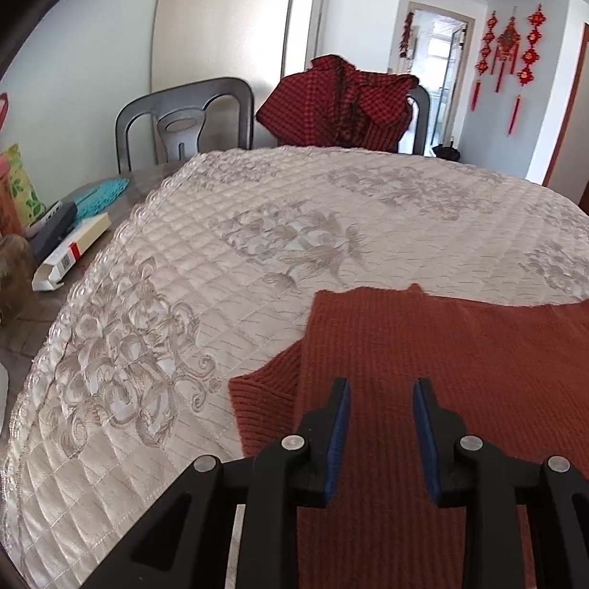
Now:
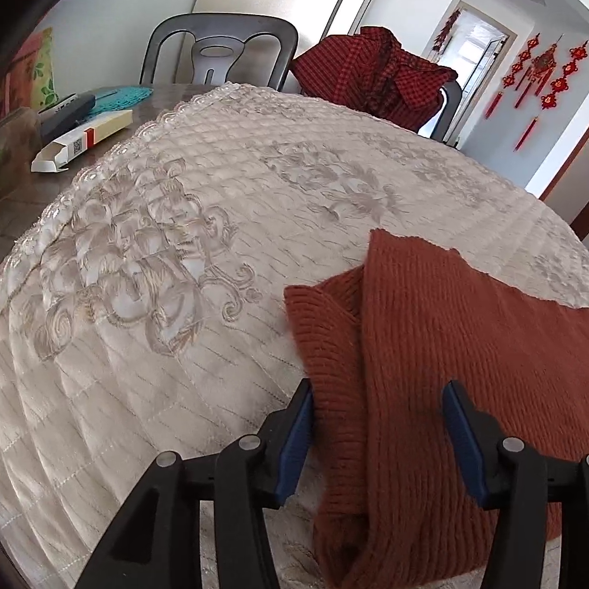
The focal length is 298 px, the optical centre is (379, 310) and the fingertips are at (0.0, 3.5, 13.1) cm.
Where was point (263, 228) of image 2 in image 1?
[222, 314]
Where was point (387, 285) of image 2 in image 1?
[323, 354]
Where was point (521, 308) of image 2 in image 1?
[499, 327]
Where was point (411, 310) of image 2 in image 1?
[345, 375]
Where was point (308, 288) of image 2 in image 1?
[243, 381]
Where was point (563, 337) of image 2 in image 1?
[558, 344]
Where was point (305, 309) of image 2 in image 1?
[240, 403]
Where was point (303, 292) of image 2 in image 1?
[238, 386]
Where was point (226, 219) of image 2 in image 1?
[190, 313]
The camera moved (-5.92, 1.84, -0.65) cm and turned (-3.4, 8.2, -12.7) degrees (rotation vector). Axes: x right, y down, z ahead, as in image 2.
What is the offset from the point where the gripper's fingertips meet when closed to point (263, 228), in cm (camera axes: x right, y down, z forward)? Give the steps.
Match in image 1: (222, 314)
Lens distortion: too large to triangulate
Depth ≈ 18.1 cm
Right of the camera ≈ -7.6 cm
Down from the camera ≈ -5.4 cm
From the fingertips = (right, down, depth) − fingertips = (-7.6, -5.4, 18.1) − (0.0, 3.5, 13.1) = (-7.6, -8.9, 5.0) cm
Is that point where the fingertips would close? no
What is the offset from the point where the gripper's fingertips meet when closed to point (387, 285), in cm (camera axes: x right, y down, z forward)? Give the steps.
Match in image 1: (323, 354)
Lens distortion: small
Corrected for the turn = (323, 354) rotated by (3.4, -8.2, 12.7) degrees = (271, 319)
Shift in x = 271 − 387 = -116 px
Pixels from centre = 271 − 379 = -108 px
Depth = (focal length × move right − pixels from centre × move ahead) / shift = (298 × (-5.92) − (-108) × (-0.65)) / (-116) = (-1764.16 − 70.2) / (-116) = -1834.36 / (-116) = 15.8 cm
Right of the camera = (x − centre x) × depth / focal length = (387 − 379) × 15.8 / 298 = 0.4 cm
Down from the camera = (y − centre y) × depth / focal length = (285 − 310) × 15.8 / 298 = -1.3 cm
From the fingertips = (right, down, depth) − fingertips = (0.4, -1.3, 15.8) − (0.0, 3.5, 13.1) = (0.4, -4.8, 2.7) cm
Is that point where the fingertips would close? no
